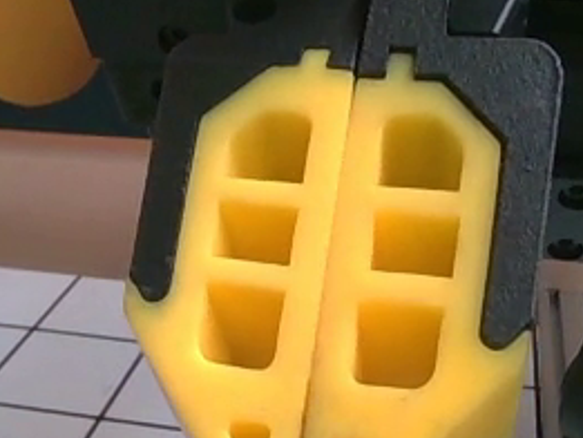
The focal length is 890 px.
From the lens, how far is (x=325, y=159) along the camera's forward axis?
0.371 ft

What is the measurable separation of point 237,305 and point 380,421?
0.93 inches

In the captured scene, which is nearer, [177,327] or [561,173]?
[177,327]

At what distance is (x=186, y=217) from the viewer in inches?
4.49

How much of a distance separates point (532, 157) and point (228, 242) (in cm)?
4.0

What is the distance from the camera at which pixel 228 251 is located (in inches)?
4.62

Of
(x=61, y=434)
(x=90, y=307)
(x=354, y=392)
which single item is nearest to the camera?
(x=354, y=392)

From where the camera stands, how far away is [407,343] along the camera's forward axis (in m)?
0.110

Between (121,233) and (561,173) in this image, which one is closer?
(561,173)

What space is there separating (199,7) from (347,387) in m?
0.067

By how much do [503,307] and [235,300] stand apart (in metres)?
0.033

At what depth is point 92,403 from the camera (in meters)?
0.624

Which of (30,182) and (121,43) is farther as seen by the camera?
(30,182)

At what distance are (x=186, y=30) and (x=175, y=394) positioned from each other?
0.207ft

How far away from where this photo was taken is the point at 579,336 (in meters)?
0.703

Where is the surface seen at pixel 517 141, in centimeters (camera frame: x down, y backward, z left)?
(-0.9, -11.0, -2.8)

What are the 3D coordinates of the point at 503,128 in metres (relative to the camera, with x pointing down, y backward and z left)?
(-0.011, -0.110, -0.026)

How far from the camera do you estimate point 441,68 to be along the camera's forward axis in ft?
0.376

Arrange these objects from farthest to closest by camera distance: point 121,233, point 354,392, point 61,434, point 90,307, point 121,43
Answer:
point 121,233 > point 90,307 > point 61,434 > point 121,43 > point 354,392

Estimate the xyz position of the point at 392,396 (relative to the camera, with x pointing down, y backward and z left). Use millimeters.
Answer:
(21, -103, -12)

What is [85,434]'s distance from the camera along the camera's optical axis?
1.942ft

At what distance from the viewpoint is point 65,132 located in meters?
0.822
